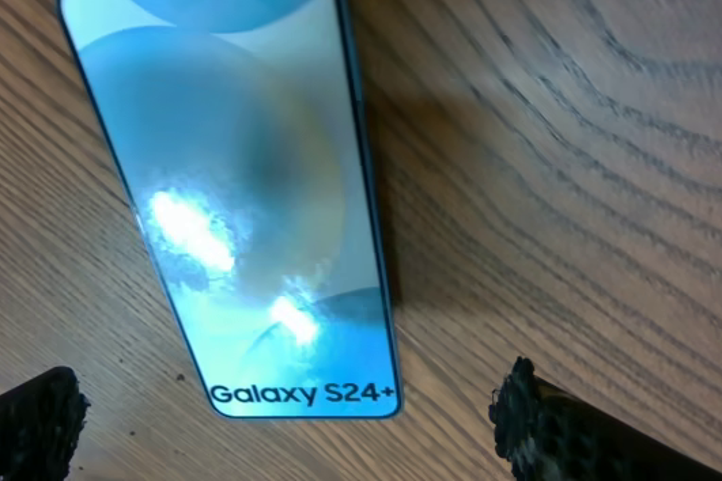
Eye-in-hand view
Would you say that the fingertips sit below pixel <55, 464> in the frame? No.
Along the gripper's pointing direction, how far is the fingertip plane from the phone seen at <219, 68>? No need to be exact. 5 centimetres forward.
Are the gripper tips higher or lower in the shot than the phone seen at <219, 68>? Lower.
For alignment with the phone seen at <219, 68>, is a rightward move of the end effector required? no
